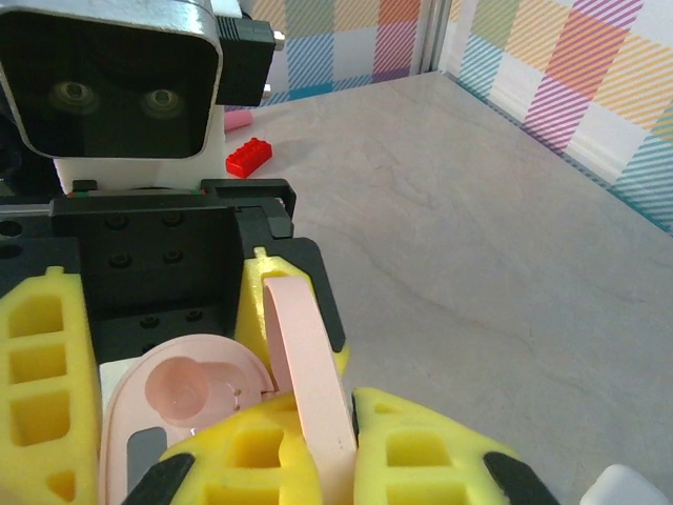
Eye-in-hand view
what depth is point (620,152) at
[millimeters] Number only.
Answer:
544
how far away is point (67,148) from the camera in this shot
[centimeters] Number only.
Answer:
9.6
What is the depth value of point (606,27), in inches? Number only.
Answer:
20.3
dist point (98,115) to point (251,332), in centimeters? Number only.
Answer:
6.7
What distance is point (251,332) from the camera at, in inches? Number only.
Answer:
4.7
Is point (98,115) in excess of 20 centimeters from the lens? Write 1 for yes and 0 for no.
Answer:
0
